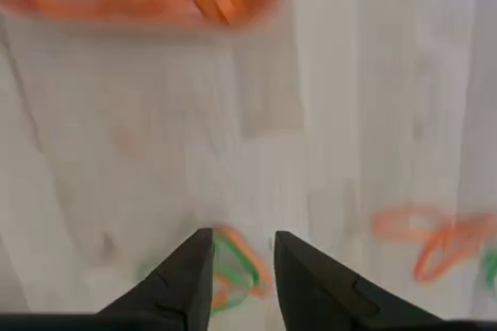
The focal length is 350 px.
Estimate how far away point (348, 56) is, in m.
0.251
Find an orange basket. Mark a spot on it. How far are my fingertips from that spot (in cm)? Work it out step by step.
Where the fingertips would meet: at (247, 242), depth ≈ 10.9 cm
Orange basket: at (189, 10), depth ≈ 21.8 cm
Ahead = object depth - fingertip depth = 21.8 - 10.9 = 10.9 cm
Right of the fingertips ≈ -2.6 cm
Down from the fingertips ≈ -12.9 cm
Distance = √(ahead² + right² + down²) = √(10.9² + (-2.6)² + (-12.9)²) = 17.1 cm
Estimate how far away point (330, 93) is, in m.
0.257
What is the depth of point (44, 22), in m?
0.212
